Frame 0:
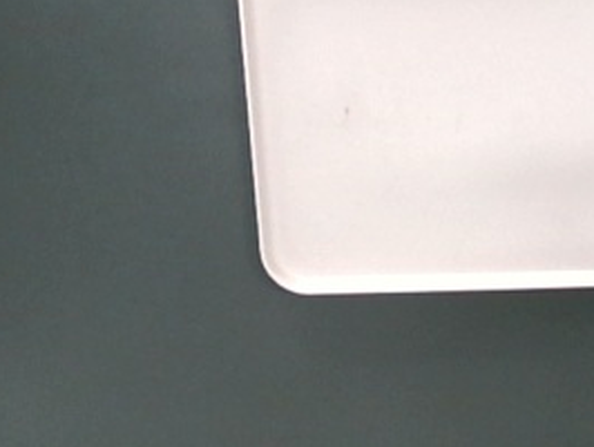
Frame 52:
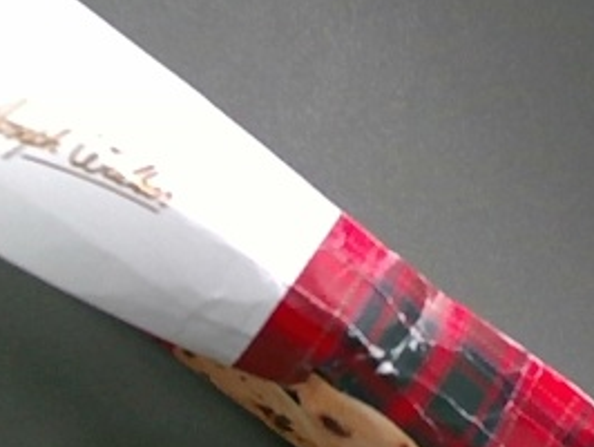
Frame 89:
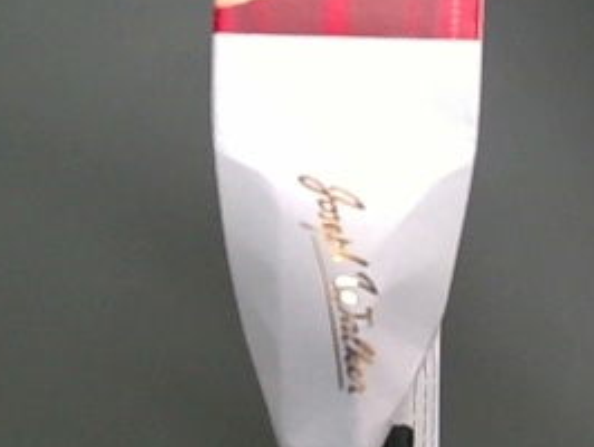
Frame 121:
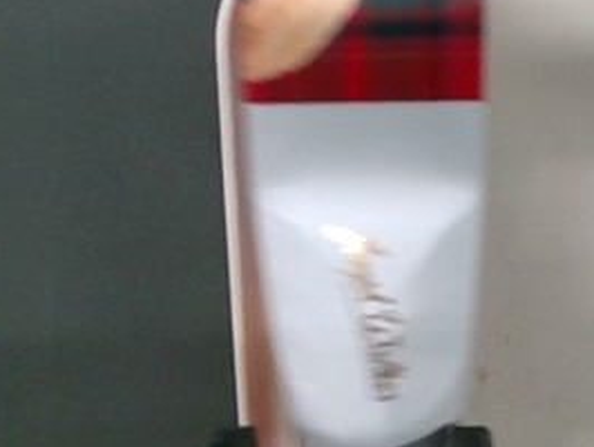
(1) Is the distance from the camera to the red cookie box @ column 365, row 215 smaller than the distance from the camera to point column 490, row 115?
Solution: yep
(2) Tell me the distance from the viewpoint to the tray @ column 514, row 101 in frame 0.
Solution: 56.3 cm
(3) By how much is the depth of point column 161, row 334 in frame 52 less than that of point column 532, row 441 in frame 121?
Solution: 7.3 cm
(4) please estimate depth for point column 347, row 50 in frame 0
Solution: 56.6 cm
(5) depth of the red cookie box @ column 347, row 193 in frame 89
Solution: 11.9 cm
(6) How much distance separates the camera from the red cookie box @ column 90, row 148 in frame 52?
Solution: 12.4 cm
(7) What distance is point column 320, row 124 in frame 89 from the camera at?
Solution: 11.9 cm
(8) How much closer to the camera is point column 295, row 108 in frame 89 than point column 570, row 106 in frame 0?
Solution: 44.0 cm
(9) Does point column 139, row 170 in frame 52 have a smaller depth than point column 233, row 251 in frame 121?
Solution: yep
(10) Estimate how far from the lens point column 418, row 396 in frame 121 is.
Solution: 15.4 cm
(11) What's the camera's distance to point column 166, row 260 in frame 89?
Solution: 41.3 cm
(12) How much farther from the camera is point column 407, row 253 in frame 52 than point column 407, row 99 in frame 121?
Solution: 4.3 cm
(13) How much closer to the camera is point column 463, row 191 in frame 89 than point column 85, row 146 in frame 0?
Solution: 48.7 cm
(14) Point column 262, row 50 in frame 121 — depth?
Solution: 14.3 cm
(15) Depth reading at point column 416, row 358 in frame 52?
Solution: 13.6 cm
